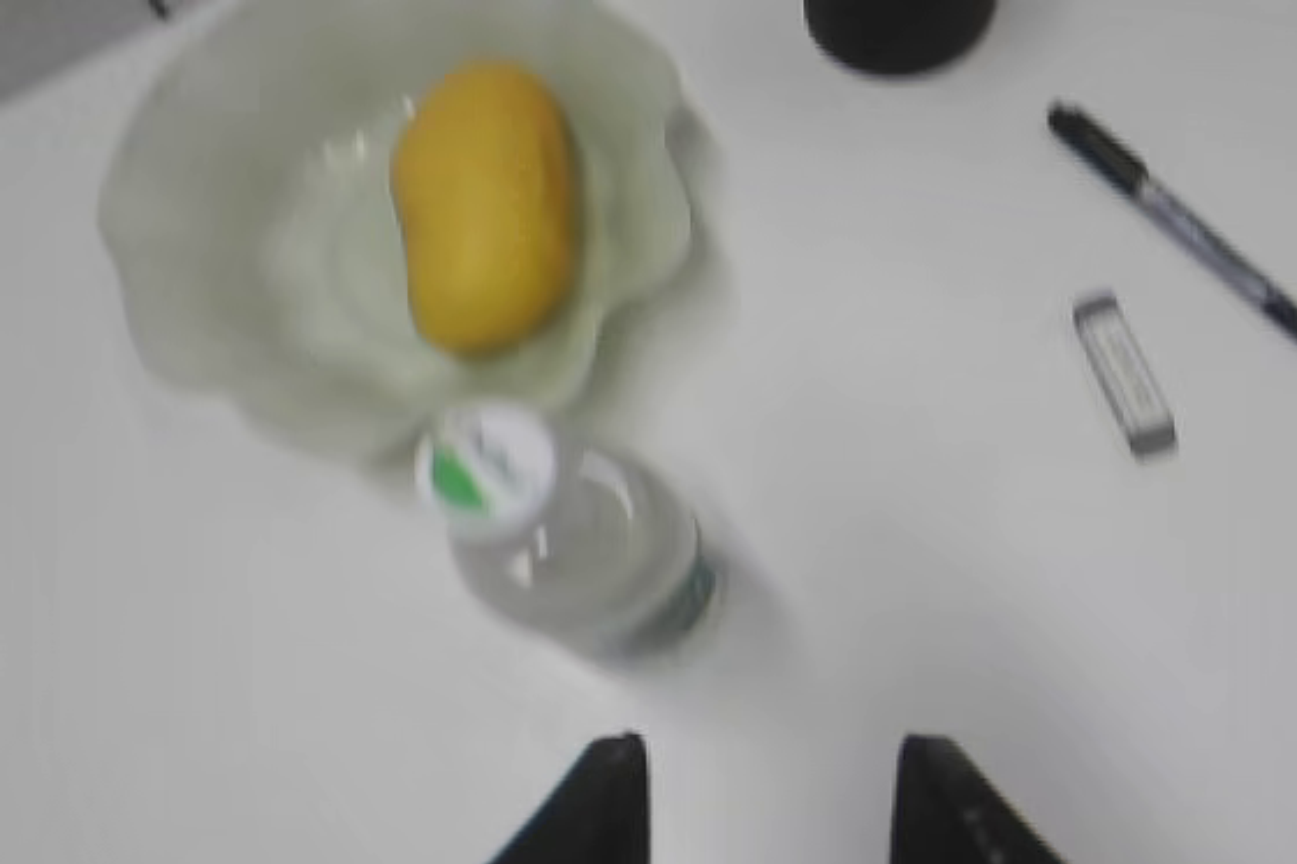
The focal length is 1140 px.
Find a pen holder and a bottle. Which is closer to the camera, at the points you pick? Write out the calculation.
Pen holder: at (876, 35), depth ≈ 43.8 cm
Bottle: at (573, 543), depth ≈ 26.7 cm
Depths: 26.7 < 43.8
Closer: bottle
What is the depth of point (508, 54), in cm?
43.6
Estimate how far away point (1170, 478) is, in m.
0.39
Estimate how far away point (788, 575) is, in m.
0.40
